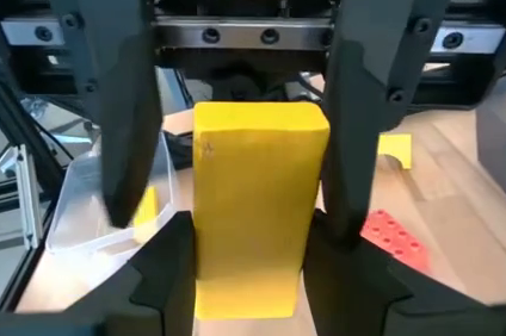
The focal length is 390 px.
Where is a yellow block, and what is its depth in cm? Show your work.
Pixel: (259, 143)
Edge pixels: (193, 210), (312, 210)
Size in pixels = 312 - 193 = 119 px
True size ≈ 2.8 cm
Distance = focal length · true size / size in pixels = 390 · 2.8 / 119 = 9.2 cm
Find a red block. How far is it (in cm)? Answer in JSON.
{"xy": [384, 231], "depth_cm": 36.5}
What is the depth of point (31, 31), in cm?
13.6
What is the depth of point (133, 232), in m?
0.393
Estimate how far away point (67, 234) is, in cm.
46.1
